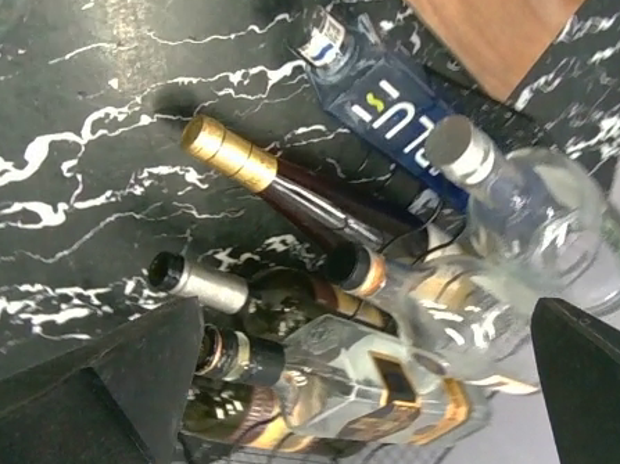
After the gripper moves 100 millimeters in its pointing direction, are the fingertips short of the point level with the blue bottle at (377, 94)?
A) No
B) Yes
Answer:
B
Determine whether the gripper lies to the right or left of the wine bottle at (333, 212) in image coordinates.
A) left
B) right
Answer:
B
For the wine bottle at (333, 212) to reach the blue bottle at (377, 94), which vertical direction in the image does it need to move?
A) up
B) down
Answer:
A
Does a forward translation of 170 millimeters leave the gripper's fingertips short of the point level with the wine bottle at (333, 212)?
A) Yes
B) No
Answer:
A
